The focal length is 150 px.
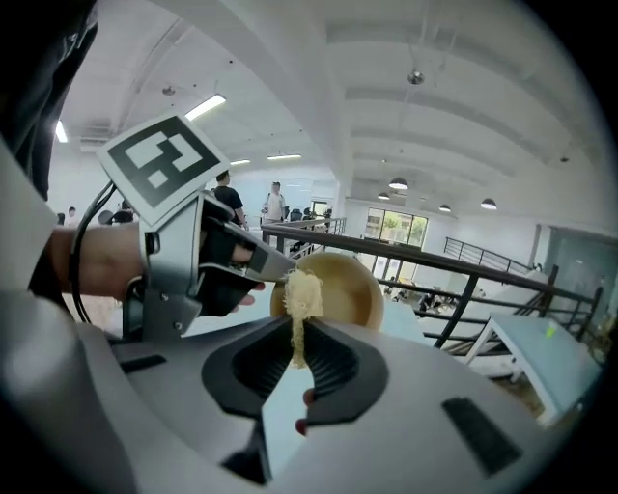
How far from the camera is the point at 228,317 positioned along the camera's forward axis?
47.7 cm

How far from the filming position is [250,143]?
13.823 feet

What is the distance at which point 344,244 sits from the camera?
887mm

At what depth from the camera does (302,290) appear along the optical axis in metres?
0.100

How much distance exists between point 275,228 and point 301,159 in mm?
4747

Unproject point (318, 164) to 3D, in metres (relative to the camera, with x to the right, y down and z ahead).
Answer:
(0.584, -2.853, 4.643)

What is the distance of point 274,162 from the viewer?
200.56 inches

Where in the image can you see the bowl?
(342, 290)

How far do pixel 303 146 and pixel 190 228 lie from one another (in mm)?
5289

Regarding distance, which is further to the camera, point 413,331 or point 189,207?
point 413,331

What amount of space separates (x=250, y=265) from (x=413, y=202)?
23.523 feet

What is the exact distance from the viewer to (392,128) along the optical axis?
2648mm

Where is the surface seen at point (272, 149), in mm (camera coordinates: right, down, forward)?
(-1004, -3472, 4572)

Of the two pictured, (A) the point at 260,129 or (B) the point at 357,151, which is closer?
(A) the point at 260,129

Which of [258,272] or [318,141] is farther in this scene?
[318,141]

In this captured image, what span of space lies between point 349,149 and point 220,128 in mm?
3912

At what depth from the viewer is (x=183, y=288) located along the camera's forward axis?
0.075 m

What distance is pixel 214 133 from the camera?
136.07 inches
